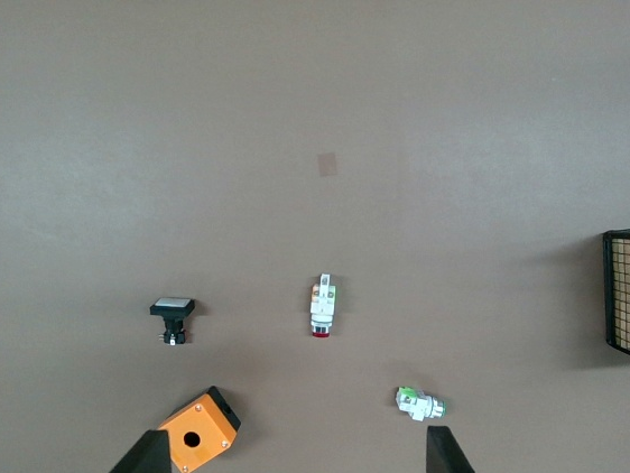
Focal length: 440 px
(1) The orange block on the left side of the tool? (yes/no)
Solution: Yes
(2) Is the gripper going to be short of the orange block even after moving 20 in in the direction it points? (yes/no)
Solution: No
